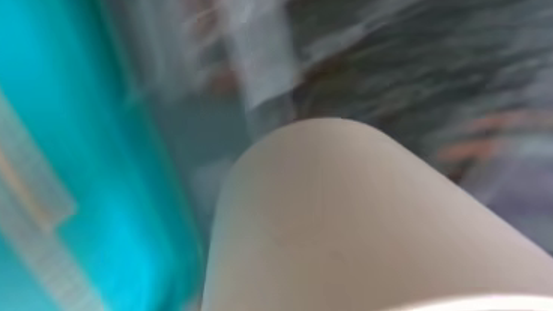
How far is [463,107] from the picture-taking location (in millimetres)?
470

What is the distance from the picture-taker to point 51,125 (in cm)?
22.2

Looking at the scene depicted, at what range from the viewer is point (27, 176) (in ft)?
0.707

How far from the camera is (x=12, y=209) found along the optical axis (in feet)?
0.693

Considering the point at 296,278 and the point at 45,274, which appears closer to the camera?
the point at 296,278

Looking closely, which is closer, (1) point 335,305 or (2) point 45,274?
(1) point 335,305

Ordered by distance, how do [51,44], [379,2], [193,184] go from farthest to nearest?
[379,2], [193,184], [51,44]

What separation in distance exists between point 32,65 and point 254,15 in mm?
132

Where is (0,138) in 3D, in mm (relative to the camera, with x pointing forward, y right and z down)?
(204, -124, -8)

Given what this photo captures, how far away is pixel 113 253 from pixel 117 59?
0.342ft

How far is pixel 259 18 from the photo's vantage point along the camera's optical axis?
298 mm

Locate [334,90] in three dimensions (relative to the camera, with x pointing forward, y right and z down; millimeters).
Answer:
(365, 39, -45)

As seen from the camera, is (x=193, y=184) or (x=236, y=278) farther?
(x=193, y=184)

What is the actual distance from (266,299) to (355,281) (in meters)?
0.014

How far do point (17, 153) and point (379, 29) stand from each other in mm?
282

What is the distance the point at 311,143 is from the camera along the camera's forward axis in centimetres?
12.1

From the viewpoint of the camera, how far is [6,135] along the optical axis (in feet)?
0.676

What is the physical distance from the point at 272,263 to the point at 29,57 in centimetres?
18.1

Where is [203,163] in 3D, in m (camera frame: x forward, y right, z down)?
(0.241, -0.037, 0.004)

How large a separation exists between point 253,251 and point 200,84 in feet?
0.470

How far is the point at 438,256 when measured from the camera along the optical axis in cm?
7.4

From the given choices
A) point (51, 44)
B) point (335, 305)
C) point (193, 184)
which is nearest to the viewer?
point (335, 305)

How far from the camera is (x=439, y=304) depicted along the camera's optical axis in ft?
0.212
